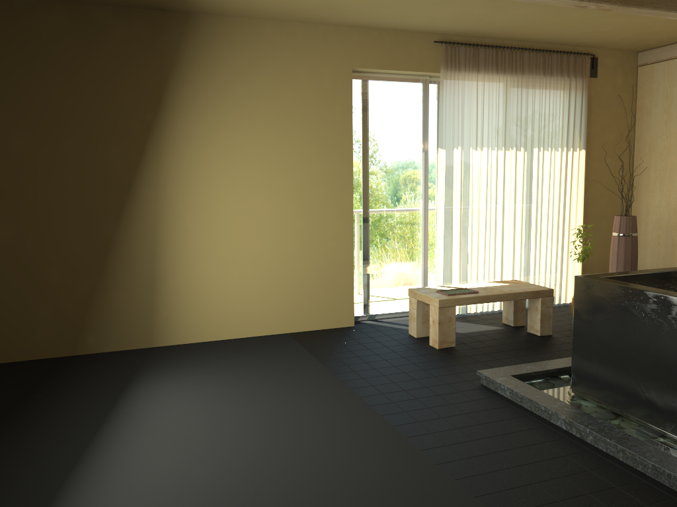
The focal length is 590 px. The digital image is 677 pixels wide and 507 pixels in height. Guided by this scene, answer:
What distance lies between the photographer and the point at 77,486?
2.60 metres

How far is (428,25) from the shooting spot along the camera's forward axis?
16.6 ft

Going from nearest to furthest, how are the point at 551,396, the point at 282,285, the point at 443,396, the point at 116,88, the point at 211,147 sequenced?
the point at 551,396, the point at 443,396, the point at 116,88, the point at 211,147, the point at 282,285

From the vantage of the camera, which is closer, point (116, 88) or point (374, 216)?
point (116, 88)

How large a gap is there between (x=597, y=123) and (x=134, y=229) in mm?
4731

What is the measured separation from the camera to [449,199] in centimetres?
557

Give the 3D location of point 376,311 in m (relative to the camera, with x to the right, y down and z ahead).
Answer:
(0.37, 0.64, 5.64)

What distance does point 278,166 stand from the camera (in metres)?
4.98

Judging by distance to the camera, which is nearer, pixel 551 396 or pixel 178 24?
pixel 551 396

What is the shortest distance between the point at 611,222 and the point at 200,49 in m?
4.57

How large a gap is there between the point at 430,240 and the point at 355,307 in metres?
1.02

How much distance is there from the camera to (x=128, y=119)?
4532 mm

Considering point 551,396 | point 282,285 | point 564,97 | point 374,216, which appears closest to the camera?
point 551,396

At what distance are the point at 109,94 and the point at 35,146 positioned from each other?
666 millimetres

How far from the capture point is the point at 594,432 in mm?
2900

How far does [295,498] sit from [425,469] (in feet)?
2.06

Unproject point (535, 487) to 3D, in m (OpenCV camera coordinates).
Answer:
(0.85, 1.06, 2.54)

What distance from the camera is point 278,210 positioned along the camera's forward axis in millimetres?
5024

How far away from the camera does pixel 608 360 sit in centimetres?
331

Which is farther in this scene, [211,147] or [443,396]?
[211,147]

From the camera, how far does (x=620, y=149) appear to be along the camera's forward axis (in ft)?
20.6

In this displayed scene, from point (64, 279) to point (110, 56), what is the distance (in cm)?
174

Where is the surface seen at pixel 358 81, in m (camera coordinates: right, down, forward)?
(0.18, -1.49, 5.34)
